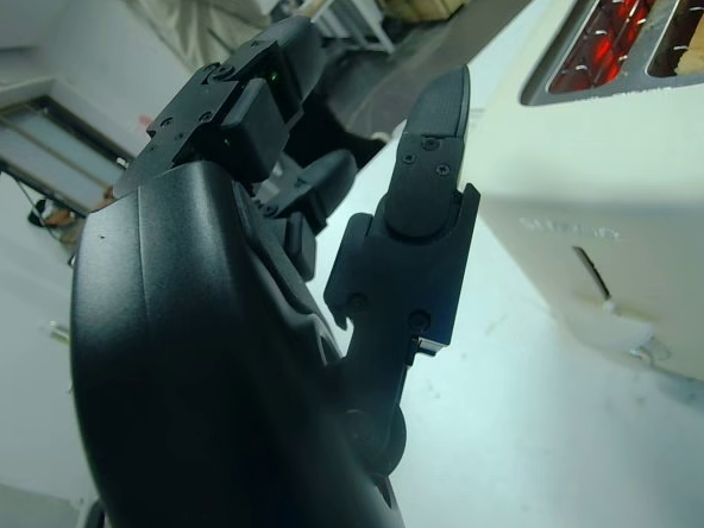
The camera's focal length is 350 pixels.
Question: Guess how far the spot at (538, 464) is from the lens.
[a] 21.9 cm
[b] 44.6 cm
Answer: a

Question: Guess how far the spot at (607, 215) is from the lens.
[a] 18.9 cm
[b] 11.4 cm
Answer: b

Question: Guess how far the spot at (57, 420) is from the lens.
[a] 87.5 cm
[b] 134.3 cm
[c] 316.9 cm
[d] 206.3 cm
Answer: b

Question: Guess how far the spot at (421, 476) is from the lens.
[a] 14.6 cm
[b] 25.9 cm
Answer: b

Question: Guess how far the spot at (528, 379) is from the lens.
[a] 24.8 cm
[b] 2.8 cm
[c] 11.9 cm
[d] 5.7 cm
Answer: a

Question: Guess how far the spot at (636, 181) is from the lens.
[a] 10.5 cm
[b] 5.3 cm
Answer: a

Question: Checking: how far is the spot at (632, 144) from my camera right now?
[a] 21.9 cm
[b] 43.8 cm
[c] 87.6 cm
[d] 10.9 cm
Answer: d

